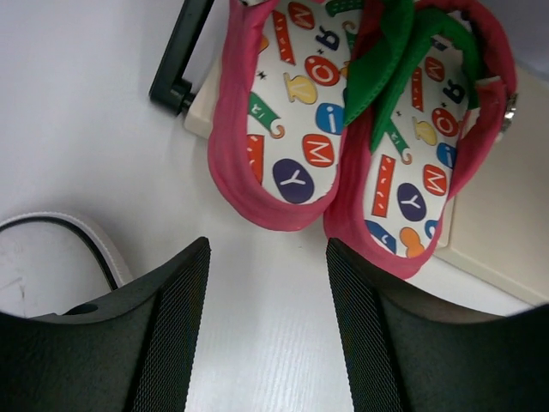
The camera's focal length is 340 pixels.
From the white shoe @ (60, 262), the jaws are off to the right as seen in the photo.
When the pink flip-flop @ (413, 152) and the floor flip-flop @ (277, 137) are compared, the object farther from the robot's fingertips is the pink flip-flop.
In image terms, the vertical direction the white shoe @ (60, 262) must move to reach the floor flip-flop @ (277, 137) is up.
